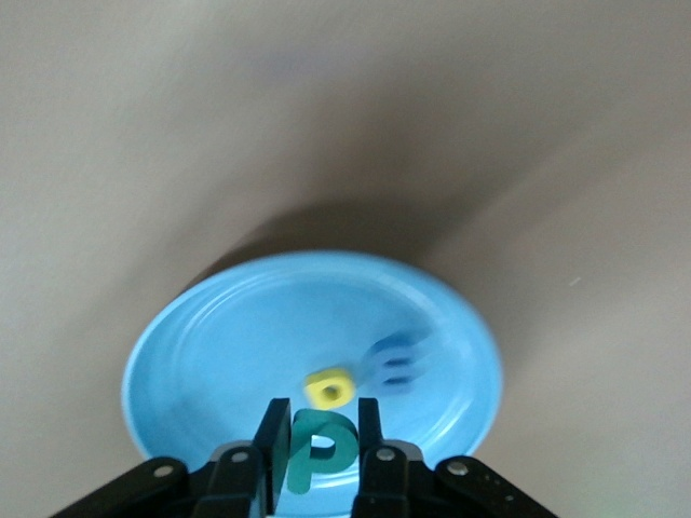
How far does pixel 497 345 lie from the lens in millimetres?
242

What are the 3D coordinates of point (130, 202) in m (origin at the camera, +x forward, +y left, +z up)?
(0.185, 0.097, 0.027)

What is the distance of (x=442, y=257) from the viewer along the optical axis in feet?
0.690

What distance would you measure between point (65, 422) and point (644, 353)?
1.154ft

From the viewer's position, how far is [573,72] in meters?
0.173

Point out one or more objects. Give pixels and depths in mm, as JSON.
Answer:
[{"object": "blue plate", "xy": [194, 345], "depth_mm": 214}]

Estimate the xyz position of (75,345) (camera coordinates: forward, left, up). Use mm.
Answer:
(220, 145, -44)

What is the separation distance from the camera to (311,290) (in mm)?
205

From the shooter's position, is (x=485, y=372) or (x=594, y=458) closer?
(x=485, y=372)

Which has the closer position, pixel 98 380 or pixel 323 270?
pixel 323 270

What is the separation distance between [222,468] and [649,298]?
24.1 centimetres

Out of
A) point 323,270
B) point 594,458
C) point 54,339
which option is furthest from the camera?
point 594,458

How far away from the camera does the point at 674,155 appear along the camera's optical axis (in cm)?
19.5

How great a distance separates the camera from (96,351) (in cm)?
22.2

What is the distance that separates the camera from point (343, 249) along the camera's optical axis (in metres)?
0.204

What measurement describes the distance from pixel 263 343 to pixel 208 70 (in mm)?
132

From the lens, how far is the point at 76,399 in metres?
0.238

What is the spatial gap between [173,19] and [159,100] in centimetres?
3.0
